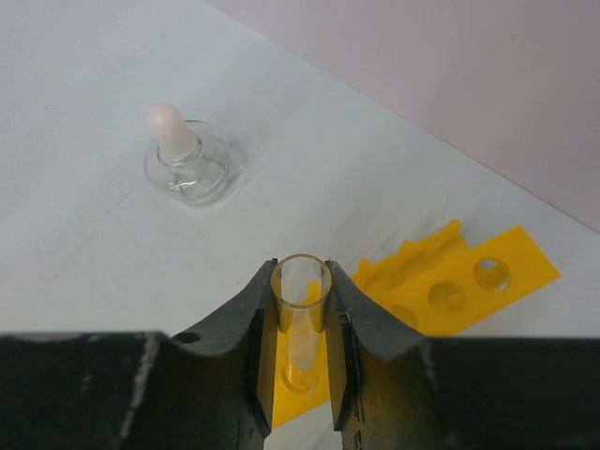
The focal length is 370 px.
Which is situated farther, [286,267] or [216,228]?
[216,228]

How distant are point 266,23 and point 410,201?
26.7 cm

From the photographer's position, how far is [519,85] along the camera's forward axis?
26.3 cm

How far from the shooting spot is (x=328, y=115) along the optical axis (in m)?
0.39

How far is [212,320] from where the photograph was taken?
88 mm

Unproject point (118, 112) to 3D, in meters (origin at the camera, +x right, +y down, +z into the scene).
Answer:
(-0.214, -0.132, 0.419)

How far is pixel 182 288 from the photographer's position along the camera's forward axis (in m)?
0.33

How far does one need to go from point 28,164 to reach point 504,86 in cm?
47.4

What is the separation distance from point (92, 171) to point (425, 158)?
0.35 metres

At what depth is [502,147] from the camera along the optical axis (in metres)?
0.32

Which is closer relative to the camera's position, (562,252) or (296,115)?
(562,252)

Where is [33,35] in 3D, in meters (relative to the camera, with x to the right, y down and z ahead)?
(-0.362, -0.257, 0.486)

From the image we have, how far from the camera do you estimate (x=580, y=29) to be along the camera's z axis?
211 mm

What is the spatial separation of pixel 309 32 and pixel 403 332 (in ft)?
1.24

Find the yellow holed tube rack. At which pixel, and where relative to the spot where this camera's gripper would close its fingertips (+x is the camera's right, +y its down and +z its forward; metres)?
(450, 291), offset (0.091, 0.022, 0.074)

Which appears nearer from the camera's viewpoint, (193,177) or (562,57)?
(562,57)

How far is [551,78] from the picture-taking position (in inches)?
9.56

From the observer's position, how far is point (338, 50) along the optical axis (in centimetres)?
36.9
